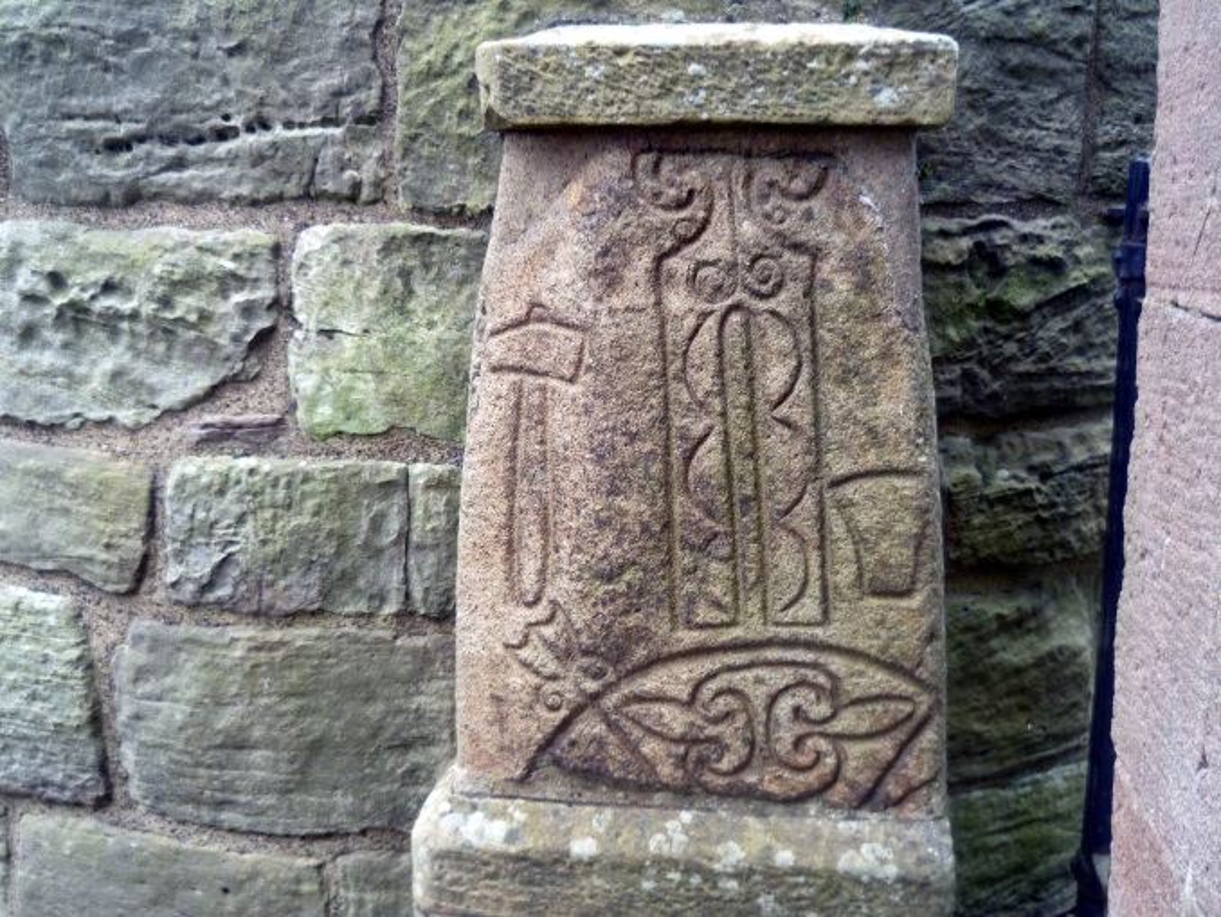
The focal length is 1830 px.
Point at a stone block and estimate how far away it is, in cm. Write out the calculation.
Location: (717, 78)
Edge pixels: (479, 78), (951, 74)
Size in pixels = sqrt((951 - 479)^2 + (78 - 74)^2) = 472 px
True size: about 53.4 cm
Depth = focal length * true size / size in pixels = 1830 * 53.4 / 472 = 207.0 cm
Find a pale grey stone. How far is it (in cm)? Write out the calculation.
Location: (285, 726)
Edge pixels: (119, 719), (451, 730)
Size in pixels = sqrt((451 - 119)^2 + (730 - 719)^2) = 332 px
True size: about 45.9 cm
Depth = focal length * true size / size in pixels = 1830 * 45.9 / 332 = 253.0 cm
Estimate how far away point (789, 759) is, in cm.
216.7
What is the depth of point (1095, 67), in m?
2.51
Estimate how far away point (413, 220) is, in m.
2.43
